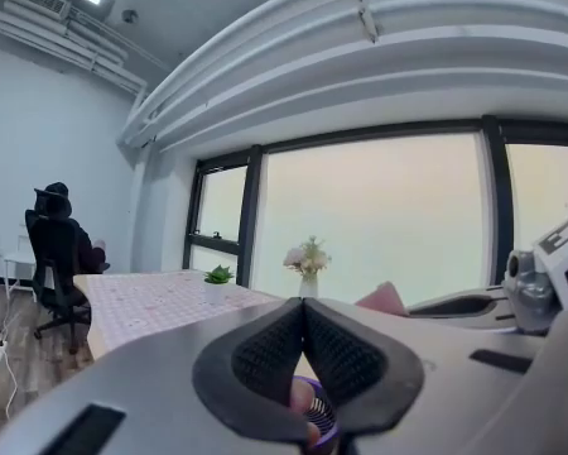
distant one of point (383, 76), point (258, 223): point (258, 223)
point (366, 209) distance from lens (centimeters): 110.2
point (404, 105) → point (191, 262) length (centimeters): 242.4
distance from camera to point (225, 343) (centimeters): 6.6
more distant of point (164, 61) / point (404, 105): point (164, 61)
